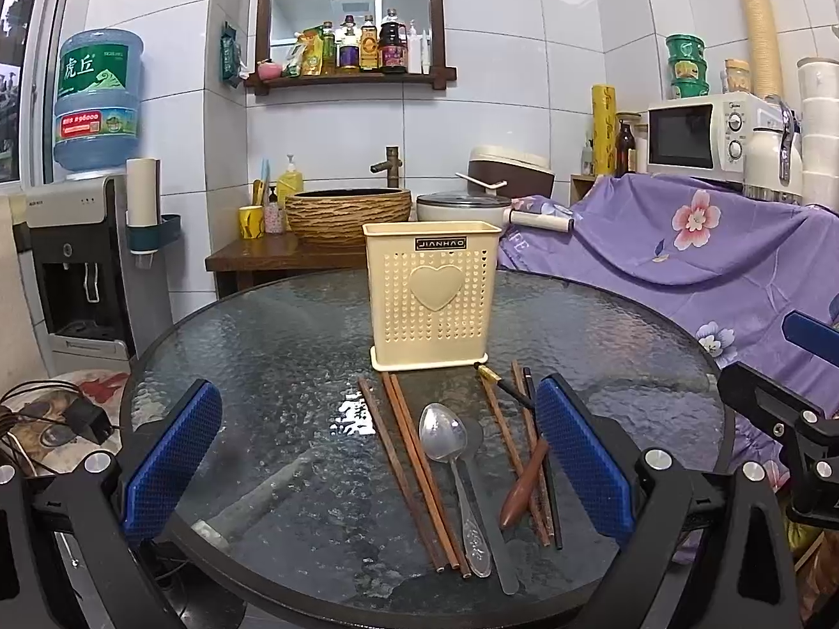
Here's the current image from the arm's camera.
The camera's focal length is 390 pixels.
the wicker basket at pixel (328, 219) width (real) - 15.2 cm
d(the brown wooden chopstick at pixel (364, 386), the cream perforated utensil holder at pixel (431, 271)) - 13.8 cm
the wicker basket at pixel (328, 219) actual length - 34.6 cm
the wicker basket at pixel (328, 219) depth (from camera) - 104.2 cm
